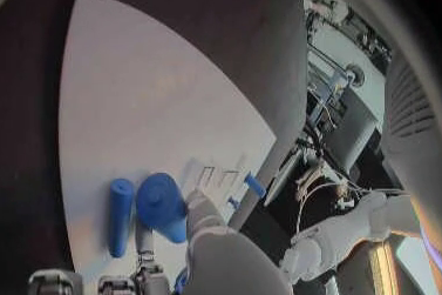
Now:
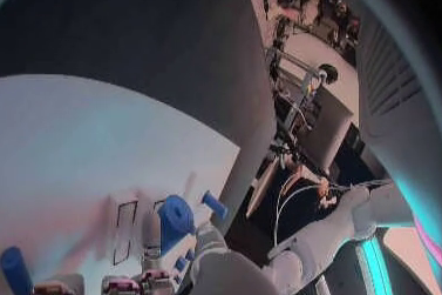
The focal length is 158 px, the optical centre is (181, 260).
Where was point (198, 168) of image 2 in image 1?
[247, 150]
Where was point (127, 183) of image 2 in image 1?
[205, 150]
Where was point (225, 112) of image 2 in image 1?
[272, 106]
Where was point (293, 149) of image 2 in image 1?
[317, 145]
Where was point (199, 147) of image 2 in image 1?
[252, 133]
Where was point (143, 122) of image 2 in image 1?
[226, 104]
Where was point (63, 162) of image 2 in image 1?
[174, 117]
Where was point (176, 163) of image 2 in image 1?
[236, 143]
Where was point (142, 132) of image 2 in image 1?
[224, 111]
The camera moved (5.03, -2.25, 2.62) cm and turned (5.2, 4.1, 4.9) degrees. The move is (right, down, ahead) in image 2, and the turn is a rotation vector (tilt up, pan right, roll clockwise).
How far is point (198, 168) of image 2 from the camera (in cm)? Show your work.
Match in image 1: (247, 150)
Lens distortion: too large to triangulate
Estimated depth ~ 19.1 cm
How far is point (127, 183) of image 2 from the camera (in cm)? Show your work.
Match in image 1: (205, 150)
Lens distortion: too large to triangulate
Estimated depth ~ 11.8 cm
